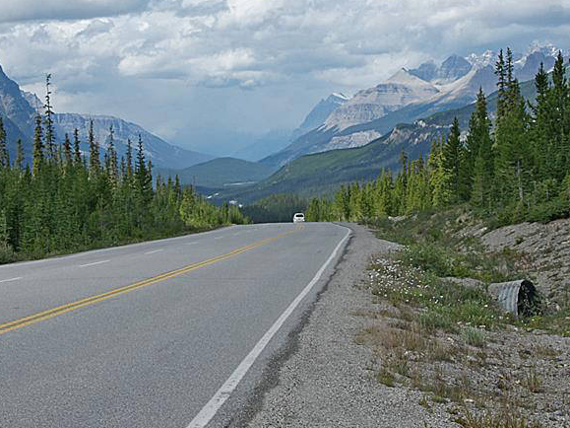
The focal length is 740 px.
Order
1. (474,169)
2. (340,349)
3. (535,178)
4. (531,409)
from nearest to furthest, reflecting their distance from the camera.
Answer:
(531,409)
(340,349)
(535,178)
(474,169)

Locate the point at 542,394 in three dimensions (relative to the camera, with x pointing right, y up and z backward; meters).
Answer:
(3.26, -2.29, -9.44)

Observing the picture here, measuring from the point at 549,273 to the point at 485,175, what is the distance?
34.5 metres

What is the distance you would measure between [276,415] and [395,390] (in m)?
1.91

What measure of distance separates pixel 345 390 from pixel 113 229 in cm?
4984

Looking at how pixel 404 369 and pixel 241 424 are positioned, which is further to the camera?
pixel 404 369

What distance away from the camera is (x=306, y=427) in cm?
661

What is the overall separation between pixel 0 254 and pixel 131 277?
10.3m

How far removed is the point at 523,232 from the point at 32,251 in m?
23.5

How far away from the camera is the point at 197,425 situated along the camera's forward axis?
6.45m

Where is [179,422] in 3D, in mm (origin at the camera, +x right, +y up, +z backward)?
(-925, -1827, -6536)

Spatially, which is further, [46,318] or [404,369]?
[46,318]

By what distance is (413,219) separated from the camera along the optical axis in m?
76.9

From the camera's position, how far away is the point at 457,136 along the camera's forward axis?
78.7 metres

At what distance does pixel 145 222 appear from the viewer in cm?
6884

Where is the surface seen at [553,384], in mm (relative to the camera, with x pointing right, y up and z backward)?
(3696, -2335, -10257)

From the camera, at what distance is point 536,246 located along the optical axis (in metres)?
32.7

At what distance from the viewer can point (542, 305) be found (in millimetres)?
18078

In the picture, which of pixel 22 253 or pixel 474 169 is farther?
pixel 474 169

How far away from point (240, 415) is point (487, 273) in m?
18.9

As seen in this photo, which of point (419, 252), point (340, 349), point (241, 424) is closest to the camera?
point (241, 424)

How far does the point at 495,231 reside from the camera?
42.6m

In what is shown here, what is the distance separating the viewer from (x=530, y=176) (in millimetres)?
50095
